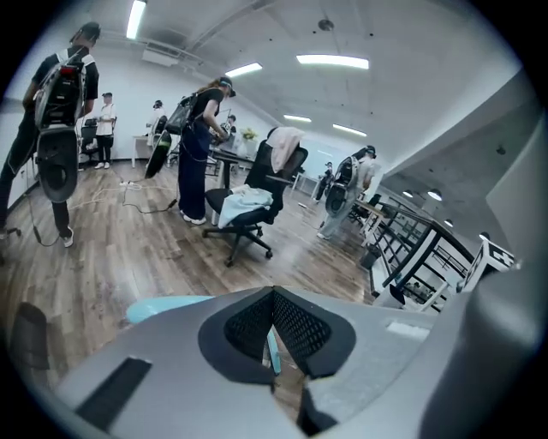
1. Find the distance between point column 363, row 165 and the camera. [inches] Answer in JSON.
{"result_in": 59.2}
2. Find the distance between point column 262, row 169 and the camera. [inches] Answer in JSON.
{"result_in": 46.4}
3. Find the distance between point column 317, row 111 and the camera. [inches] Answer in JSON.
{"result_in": 165.5}
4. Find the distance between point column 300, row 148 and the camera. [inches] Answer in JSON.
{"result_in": 40.0}
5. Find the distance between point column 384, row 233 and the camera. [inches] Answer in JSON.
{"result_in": 78.6}
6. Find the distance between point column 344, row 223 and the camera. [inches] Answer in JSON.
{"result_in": 132.0}
